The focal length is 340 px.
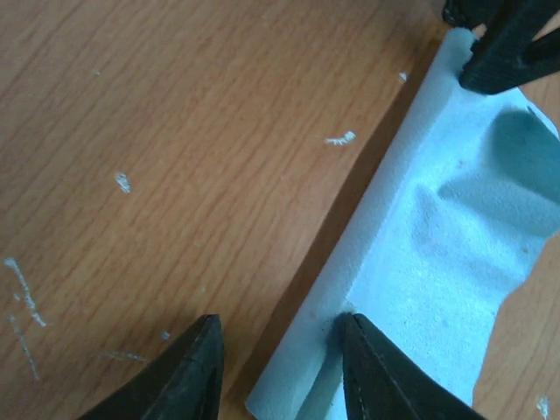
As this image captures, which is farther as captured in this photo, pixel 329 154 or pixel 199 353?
pixel 329 154

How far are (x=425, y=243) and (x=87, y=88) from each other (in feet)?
0.374

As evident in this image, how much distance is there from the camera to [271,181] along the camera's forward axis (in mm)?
106

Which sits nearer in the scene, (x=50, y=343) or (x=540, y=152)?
(x=50, y=343)

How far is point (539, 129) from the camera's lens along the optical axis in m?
0.114

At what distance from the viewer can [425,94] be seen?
115mm

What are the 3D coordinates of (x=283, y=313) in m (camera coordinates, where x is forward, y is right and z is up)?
(0.103, 0.002, -0.031)

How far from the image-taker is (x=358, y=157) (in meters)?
0.113

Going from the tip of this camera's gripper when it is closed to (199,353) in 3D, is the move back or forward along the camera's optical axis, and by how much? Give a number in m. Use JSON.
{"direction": "back", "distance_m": 0.020}

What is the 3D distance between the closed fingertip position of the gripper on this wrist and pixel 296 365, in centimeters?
0.9

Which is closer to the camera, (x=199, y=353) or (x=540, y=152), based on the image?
(x=199, y=353)

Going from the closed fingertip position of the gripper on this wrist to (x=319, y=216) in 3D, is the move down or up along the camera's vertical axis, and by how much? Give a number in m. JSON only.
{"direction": "up", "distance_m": 0.033}

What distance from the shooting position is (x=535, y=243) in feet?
0.353

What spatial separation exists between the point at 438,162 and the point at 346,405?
0.267ft

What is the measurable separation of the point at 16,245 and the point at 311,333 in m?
0.084

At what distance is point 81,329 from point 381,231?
0.089 metres

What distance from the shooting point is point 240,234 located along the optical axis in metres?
0.103

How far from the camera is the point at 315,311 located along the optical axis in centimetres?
9.8

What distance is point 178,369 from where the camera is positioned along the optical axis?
2.54 inches

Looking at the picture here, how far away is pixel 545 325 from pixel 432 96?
9.0cm

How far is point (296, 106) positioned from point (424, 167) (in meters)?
0.047

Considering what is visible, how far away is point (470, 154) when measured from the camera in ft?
0.387

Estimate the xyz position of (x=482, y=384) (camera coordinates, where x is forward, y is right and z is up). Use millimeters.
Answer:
(112, 68, -58)

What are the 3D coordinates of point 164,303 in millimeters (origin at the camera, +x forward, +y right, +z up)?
(97, -32, -26)

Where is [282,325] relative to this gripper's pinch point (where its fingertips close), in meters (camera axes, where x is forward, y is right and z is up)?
(0.007, 0.000, 0.001)
